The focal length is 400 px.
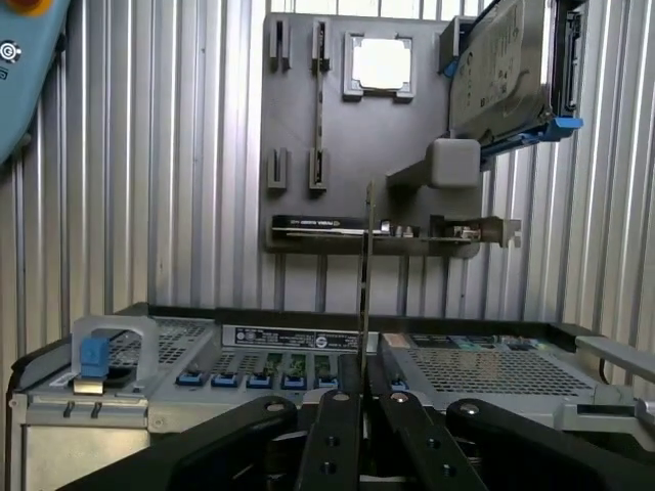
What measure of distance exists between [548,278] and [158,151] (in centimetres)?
39.3

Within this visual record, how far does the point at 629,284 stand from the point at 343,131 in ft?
1.060

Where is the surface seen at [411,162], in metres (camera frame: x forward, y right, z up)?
(0.374, 0.079, 0.082)

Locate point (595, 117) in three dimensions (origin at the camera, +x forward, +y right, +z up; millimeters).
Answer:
(388, 262, 130)

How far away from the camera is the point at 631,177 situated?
394 millimetres

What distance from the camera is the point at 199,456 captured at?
0.267 ft

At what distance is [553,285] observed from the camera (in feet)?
1.298

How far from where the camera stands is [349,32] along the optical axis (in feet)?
1.157

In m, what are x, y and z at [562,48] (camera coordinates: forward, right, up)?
(0.226, 0.134, 0.114)

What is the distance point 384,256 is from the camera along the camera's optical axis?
387 millimetres

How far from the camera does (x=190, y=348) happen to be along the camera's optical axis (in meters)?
0.298

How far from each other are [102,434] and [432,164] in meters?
0.239

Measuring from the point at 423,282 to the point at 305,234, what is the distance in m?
0.146

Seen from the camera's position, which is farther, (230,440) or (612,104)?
(612,104)

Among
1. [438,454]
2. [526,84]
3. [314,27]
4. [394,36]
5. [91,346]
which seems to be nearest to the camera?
[438,454]

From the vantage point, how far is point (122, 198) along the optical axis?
36.9cm

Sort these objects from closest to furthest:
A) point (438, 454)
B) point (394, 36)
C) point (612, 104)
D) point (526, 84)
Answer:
point (438, 454) → point (526, 84) → point (394, 36) → point (612, 104)

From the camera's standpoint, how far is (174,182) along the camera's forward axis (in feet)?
1.219

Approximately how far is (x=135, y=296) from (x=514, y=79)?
0.358 m

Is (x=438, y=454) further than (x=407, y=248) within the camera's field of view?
No

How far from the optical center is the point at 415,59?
0.358m

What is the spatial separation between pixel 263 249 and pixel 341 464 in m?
0.313

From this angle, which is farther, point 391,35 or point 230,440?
point 391,35
